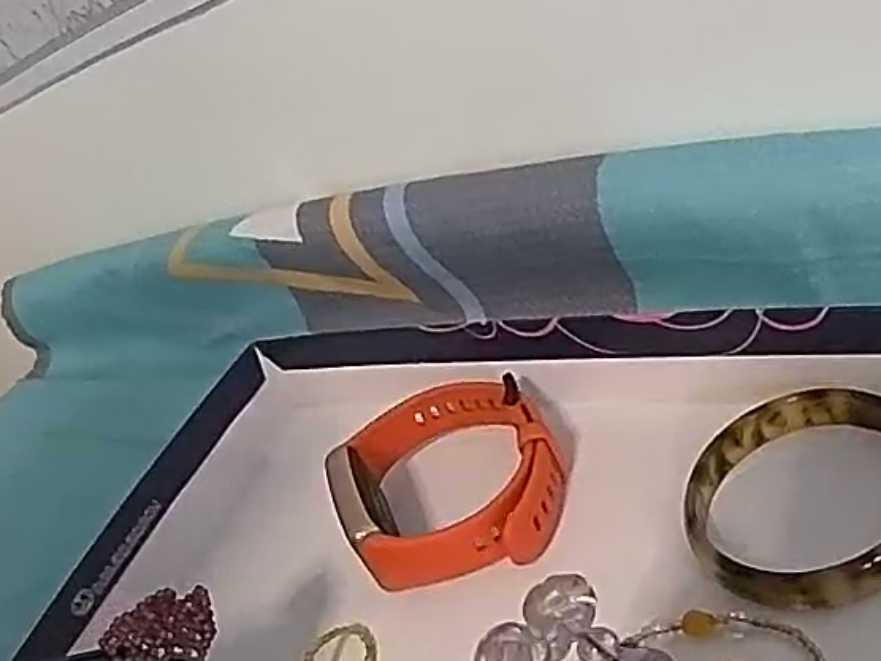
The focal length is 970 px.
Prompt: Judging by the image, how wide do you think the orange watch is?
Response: 0.061 m

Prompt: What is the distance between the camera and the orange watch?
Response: 0.239 m

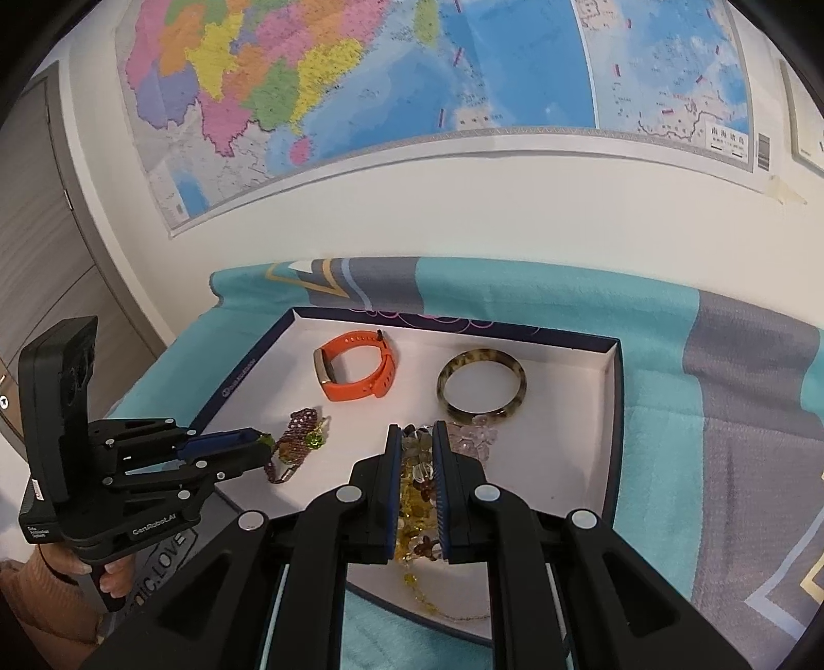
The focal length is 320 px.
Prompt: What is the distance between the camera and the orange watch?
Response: 0.223 m

